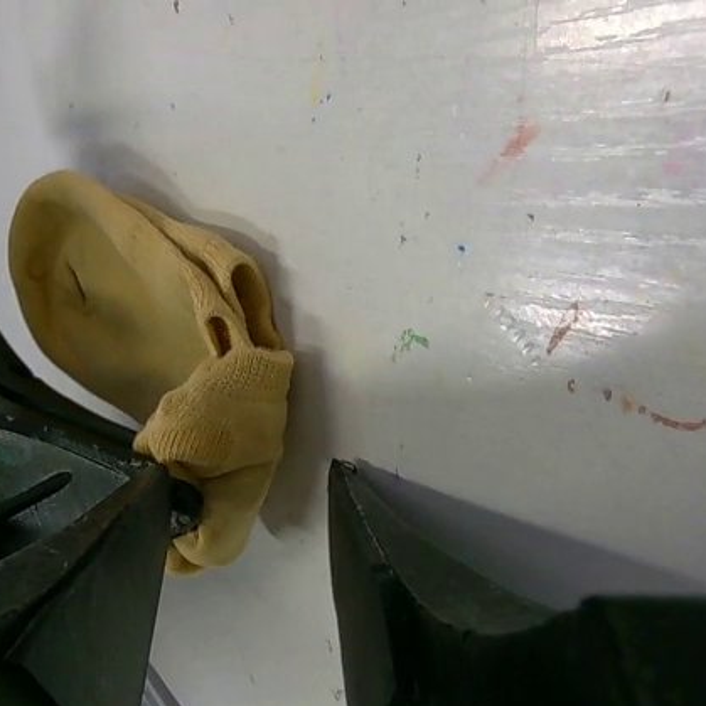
[request] Distance, please: fingertips to the sock seen at x=140, y=302. [centimetres] No need to be exact.
[reply] About 7 centimeters straight-line.
